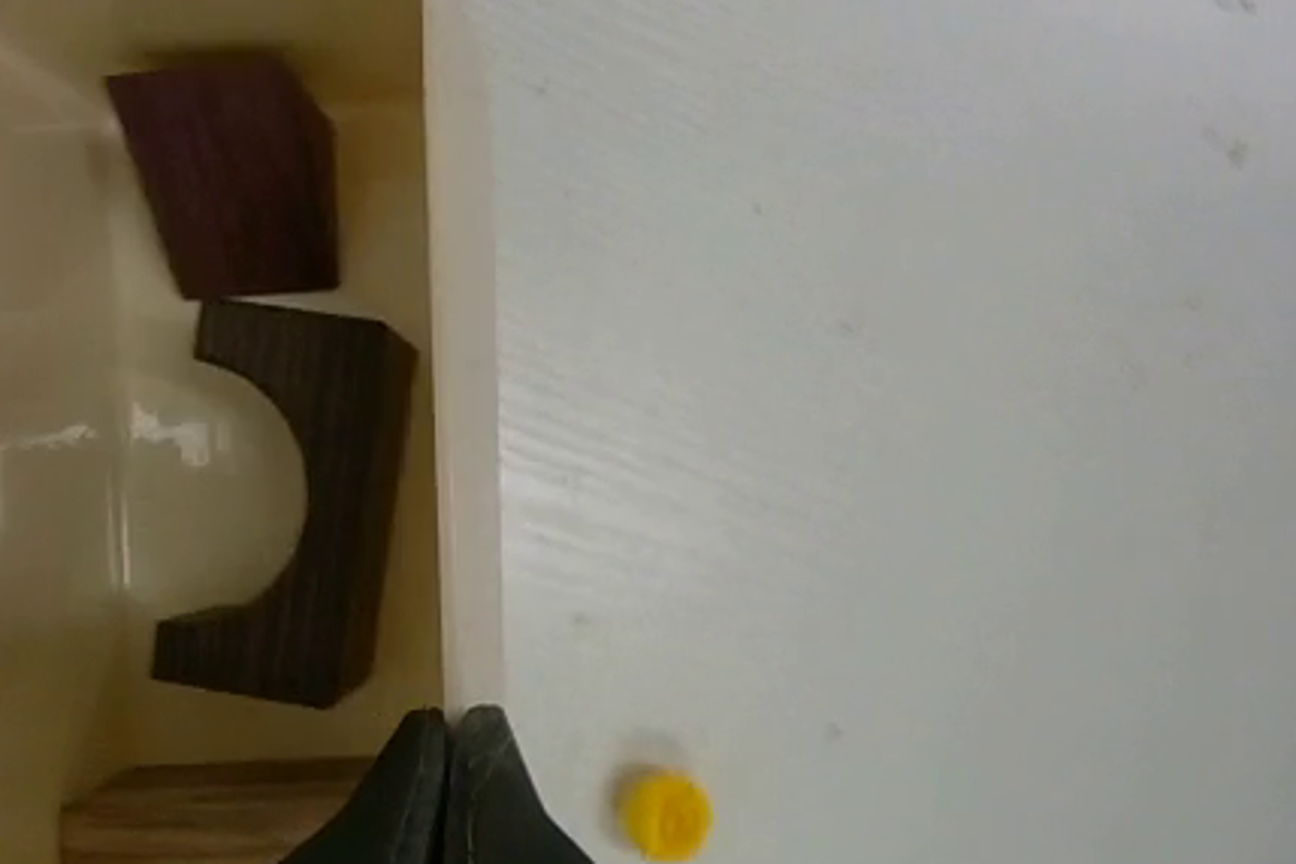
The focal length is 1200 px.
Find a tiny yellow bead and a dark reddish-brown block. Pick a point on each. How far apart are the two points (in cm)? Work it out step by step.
Tiny yellow bead: pixel (663, 811), depth ~ 25.2 cm
Dark reddish-brown block: pixel (231, 173), depth ~ 18.0 cm
Offset across the image ~ 13.3 cm
Depth offset = 25.2 - 18.0 = 7.2 cm
Straight-line distance = sqrt(offset across the image**2 + depth offset**2) = sqrt(13.3**2 + 7.2**2) = 15.1 cm
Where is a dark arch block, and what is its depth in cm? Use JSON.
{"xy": [321, 499], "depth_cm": 18.4}
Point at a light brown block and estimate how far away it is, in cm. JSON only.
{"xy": [200, 841], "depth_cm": 17.3}
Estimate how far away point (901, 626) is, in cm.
27.2
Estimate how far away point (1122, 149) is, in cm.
27.6
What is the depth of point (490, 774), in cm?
11.6
